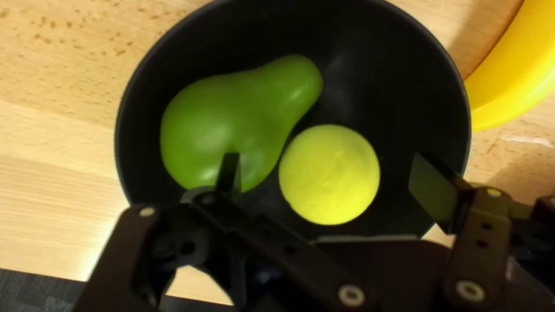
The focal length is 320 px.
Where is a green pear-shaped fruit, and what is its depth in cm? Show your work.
Position in the image: (236, 112)
Endpoints: (229, 74), (259, 182)
Apparent size = √((259 - 229)² + (182 - 74)²) = 112 px
Physical size ≈ 5.5 cm
Distance = focal length × physical size / apparent size = 320 × 5.5 / 112 = 15.7 cm
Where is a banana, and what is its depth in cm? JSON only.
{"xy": [511, 81], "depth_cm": 17.1}
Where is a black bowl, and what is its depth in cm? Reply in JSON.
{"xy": [393, 95], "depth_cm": 17.7}
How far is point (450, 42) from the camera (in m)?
0.190
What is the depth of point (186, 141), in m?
0.142
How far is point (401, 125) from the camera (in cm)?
18.3
